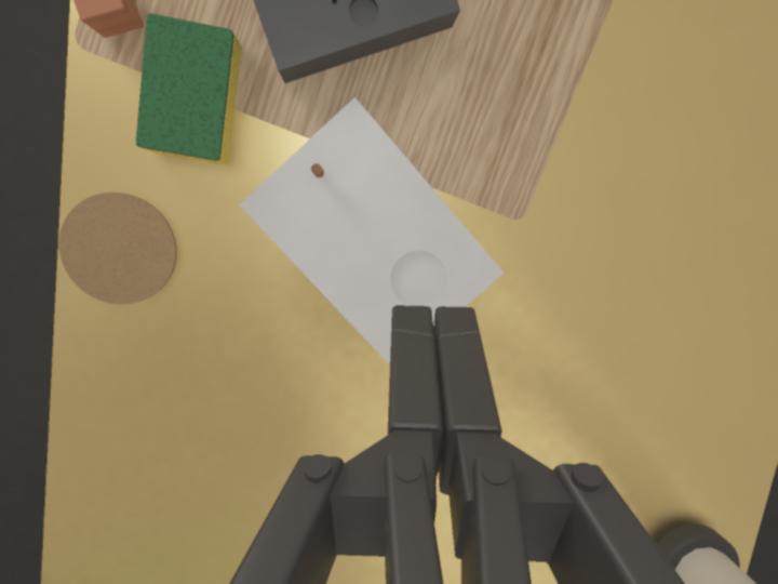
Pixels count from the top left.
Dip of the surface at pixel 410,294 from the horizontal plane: 0°
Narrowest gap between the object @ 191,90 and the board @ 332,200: 0.03 metres
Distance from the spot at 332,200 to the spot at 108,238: 0.21 metres
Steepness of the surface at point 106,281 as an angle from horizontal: 0°
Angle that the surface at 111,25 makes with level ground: 90°
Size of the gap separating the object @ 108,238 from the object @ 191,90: 0.04 metres
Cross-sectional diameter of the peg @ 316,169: 0.01 metres
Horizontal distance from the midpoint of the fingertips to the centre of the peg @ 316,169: 0.10 metres
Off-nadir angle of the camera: 9°
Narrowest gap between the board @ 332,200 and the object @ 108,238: 0.07 metres
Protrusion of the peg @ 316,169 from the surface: 0.03 metres
